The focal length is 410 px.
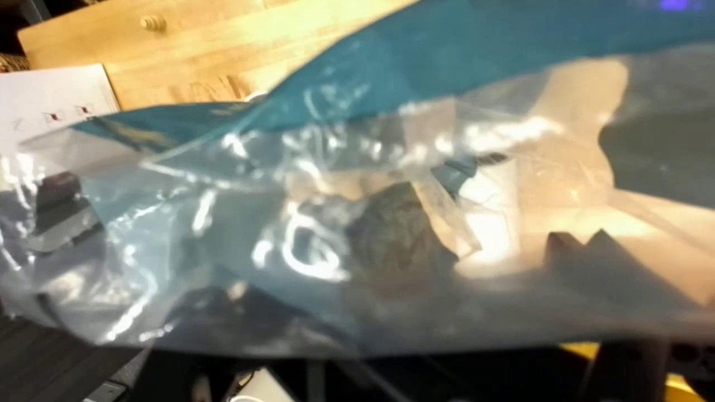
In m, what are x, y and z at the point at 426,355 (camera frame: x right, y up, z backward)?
(0.014, -0.032, -0.084)

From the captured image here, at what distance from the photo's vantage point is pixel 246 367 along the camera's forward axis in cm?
11.6

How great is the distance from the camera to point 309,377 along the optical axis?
0.324ft

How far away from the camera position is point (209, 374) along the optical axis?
86 millimetres

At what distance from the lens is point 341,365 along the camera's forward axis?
3.45 inches

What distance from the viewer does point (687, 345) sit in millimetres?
112

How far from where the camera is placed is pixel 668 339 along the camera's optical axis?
0.092 meters

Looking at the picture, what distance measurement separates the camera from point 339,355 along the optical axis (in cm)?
8.7

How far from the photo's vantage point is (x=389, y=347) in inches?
3.38

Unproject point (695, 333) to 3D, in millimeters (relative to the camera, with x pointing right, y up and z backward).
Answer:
(90, -36, -110)

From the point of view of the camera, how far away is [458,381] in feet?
0.248

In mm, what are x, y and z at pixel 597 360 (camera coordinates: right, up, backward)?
(46, -30, -78)
